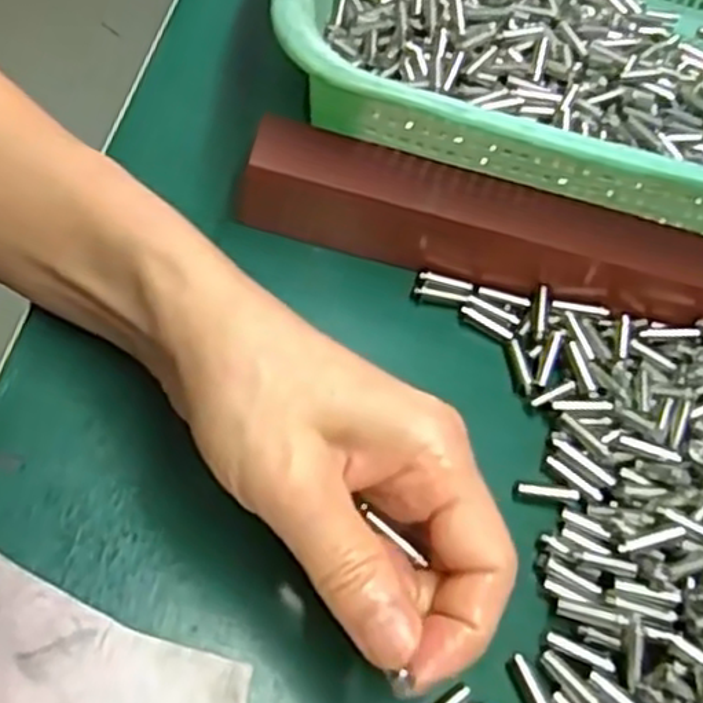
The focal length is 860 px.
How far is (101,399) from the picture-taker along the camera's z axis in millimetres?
282

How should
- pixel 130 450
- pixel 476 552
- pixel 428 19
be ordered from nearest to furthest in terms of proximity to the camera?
1. pixel 476 552
2. pixel 130 450
3. pixel 428 19

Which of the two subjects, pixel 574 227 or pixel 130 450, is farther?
pixel 574 227

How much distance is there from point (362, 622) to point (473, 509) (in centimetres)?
3.9

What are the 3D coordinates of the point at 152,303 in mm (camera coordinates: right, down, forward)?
(-56, -15, 240)

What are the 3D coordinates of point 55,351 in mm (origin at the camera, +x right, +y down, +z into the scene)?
(-98, -1, 284)

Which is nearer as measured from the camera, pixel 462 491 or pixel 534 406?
pixel 462 491

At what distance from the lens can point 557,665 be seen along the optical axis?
273 millimetres

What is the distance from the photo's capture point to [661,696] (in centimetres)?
26.9

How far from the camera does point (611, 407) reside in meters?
0.31

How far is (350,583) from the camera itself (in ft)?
0.73

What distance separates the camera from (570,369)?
324 millimetres

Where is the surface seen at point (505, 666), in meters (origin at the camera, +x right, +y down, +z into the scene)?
(0.045, 0.091, 0.276)

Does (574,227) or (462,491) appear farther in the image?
(574,227)

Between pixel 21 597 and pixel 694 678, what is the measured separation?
0.19 metres

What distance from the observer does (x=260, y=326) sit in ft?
0.76

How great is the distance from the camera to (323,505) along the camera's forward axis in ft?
0.72

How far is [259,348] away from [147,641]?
3.47 inches

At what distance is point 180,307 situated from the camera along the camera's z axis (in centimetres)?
23.6

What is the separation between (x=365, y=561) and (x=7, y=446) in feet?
0.39

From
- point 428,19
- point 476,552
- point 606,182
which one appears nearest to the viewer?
point 476,552

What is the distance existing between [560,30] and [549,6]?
0.065ft

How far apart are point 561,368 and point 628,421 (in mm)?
29
